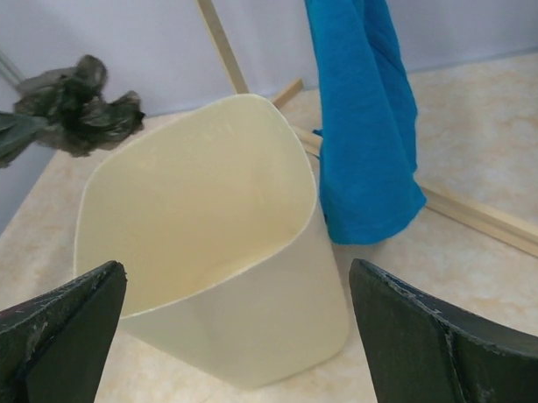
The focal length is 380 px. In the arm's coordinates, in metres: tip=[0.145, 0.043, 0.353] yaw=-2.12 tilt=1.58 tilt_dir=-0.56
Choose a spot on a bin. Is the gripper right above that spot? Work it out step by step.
Bin: pixel (268, 323)
Where the gripper would land: below the image
Gap right in the image ≈ -0.038 m
Gap up in the image ≈ 0.054 m
Image right, in the arm's axes = (cos(yaw), sin(yaw)) = (cos(-2.12), sin(-2.12)) = (-0.522, -0.853)
Image up, in the arm's axes = (-sin(yaw), cos(yaw)) = (0.853, -0.522)
Move = gap right × image right + gap up × image up = -0.038 × (-0.522, -0.853) + 0.054 × (0.853, -0.522) = (0.066, 0.004) m
Target = tip + move = (0.145, 0.043) + (0.066, 0.004) = (0.211, 0.047) m
Length of the move = √(0.066² + 0.004²) = 0.066 m
Lined up (within 0.02 m)? 0.066 ≥ 0.02, so no
